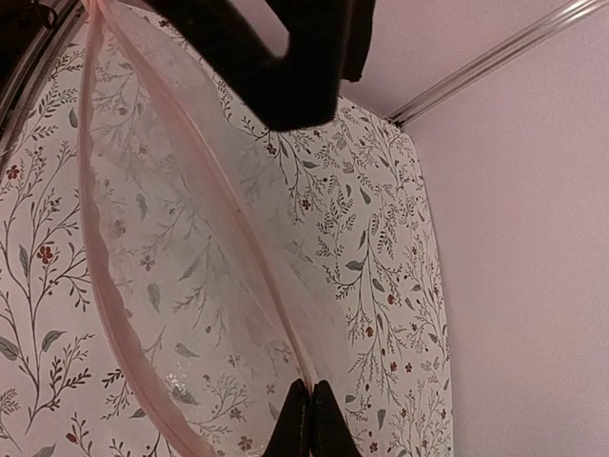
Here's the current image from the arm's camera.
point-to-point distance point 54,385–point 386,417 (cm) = 42.1
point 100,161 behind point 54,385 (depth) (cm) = 9.2
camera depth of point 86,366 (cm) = 22.2
